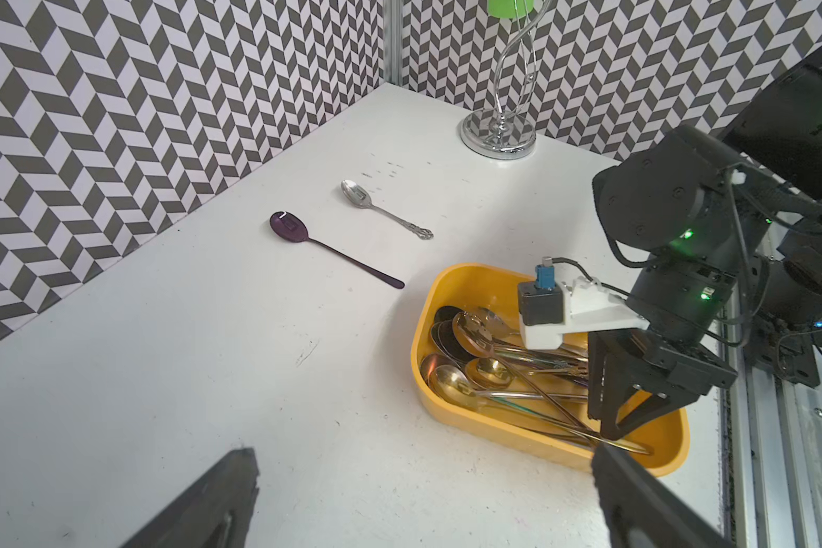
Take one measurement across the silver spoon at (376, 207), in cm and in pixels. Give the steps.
Real size ≈ 16.0 cm
Edge pixels: (341, 185), (425, 239)
Size in pixels = √((425 - 341)² + (239 - 185)²) = 100 px
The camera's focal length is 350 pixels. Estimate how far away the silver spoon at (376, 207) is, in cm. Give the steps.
Depth = focal length × real size / size in pixels = 350 × 16.0 / 100 = 56.0 cm
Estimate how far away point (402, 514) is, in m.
0.30
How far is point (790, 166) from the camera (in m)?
0.21
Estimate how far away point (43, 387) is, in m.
0.36
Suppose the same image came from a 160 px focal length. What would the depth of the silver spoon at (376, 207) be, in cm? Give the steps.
Depth = focal length × real size / size in pixels = 160 × 16.0 / 100 = 25.6 cm
